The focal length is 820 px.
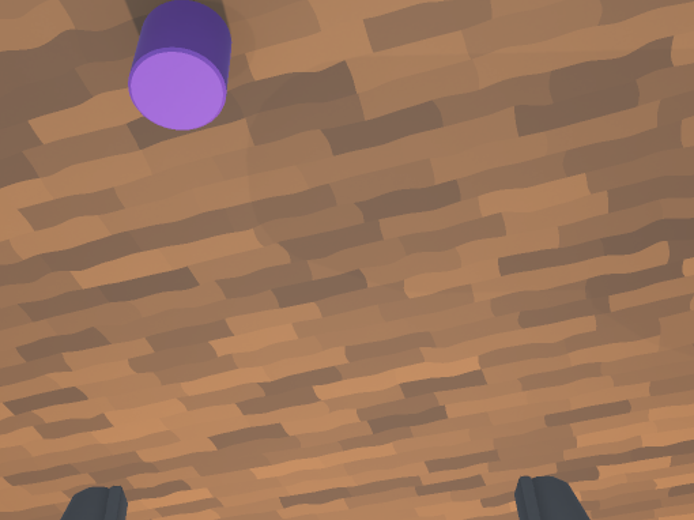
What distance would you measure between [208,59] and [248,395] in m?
0.145

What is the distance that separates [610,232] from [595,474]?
0.134 metres

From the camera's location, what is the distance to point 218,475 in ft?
1.039

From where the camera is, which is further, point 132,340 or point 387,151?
point 132,340

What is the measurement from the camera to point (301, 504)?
335 millimetres

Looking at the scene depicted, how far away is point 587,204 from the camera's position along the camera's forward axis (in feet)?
0.736

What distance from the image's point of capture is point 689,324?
26.3 cm

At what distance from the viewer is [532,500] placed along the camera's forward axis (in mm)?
126

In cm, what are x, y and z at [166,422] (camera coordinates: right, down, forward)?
(-6.4, 5.8, 29.0)

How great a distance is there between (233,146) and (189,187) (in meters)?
0.018

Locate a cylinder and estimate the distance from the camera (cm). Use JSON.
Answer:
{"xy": [181, 66], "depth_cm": 16.4}

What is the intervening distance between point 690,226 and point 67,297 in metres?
0.181

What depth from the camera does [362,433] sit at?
0.983 ft

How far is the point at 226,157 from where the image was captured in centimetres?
20.7

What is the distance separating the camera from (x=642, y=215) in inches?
8.98

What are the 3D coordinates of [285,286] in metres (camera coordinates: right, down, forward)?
(-0.018, 0.008, 0.242)
